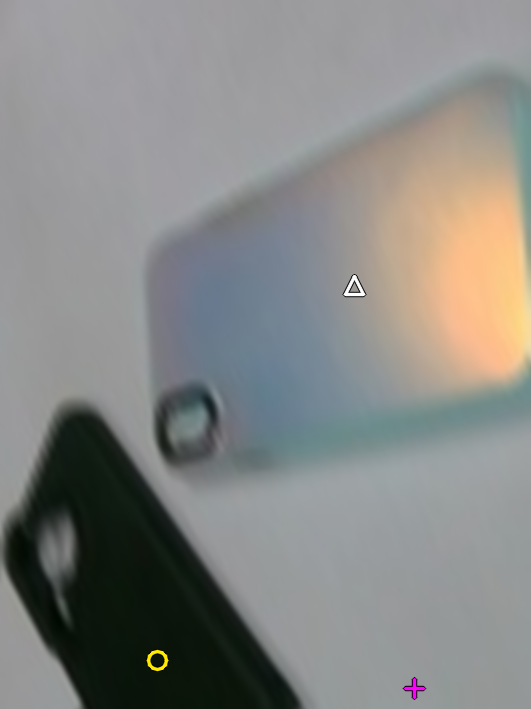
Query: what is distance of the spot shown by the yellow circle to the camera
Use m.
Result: 0.298
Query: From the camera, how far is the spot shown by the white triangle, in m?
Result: 0.252
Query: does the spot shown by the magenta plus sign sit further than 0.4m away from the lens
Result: no
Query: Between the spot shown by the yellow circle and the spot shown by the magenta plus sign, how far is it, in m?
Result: 0.097
